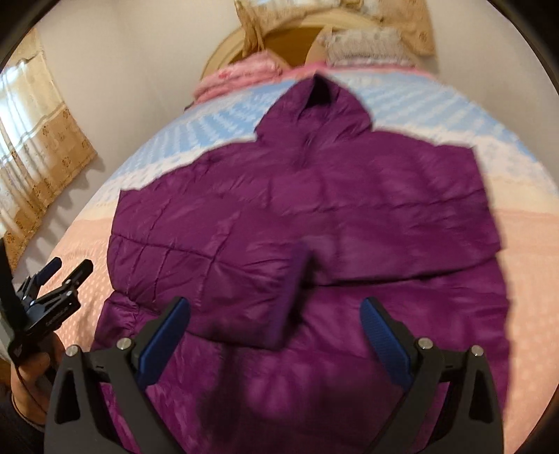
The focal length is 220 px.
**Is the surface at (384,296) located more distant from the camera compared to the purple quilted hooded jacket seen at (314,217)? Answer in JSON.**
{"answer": false}

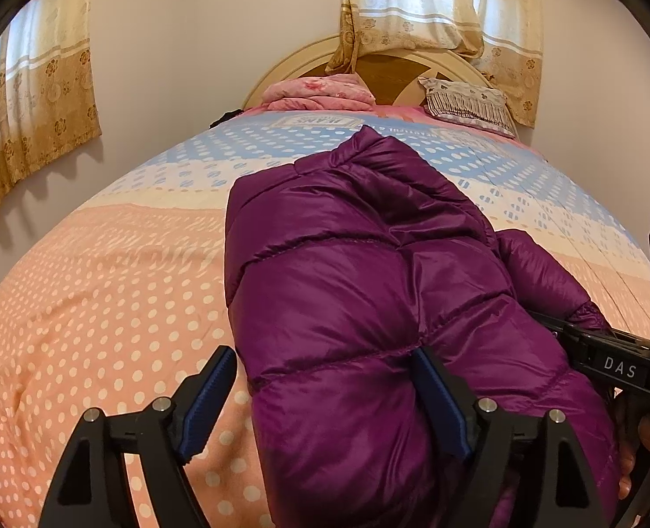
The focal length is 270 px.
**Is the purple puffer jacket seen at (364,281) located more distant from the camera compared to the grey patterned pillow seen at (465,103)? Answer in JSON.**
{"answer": false}

